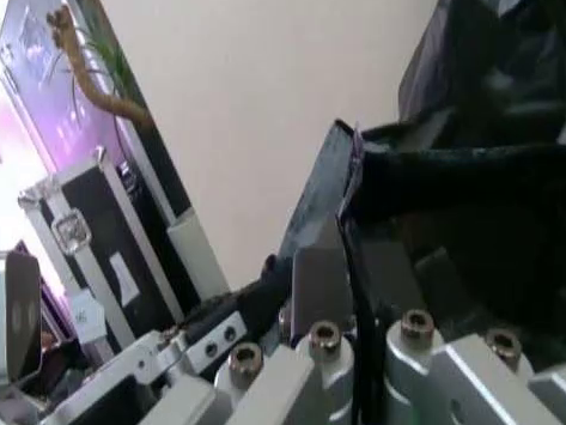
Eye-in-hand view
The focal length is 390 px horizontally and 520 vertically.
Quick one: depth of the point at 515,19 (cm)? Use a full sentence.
Seen from the camera, the point at 515,19 lies at a depth of 31.1 cm.
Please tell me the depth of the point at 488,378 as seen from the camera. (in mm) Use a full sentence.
The point at 488,378 has a depth from the camera of 67 mm.
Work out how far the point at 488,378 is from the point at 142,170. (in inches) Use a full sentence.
The Euclidean distance from the point at 488,378 to the point at 142,170 measures 57.0 in.
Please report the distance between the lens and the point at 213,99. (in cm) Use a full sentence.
The range from the camera to the point at 213,99 is 63.6 cm.
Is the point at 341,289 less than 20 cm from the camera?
Yes
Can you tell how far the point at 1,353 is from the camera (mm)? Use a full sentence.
In this image, the depth of the point at 1,353 is roughly 154 mm.
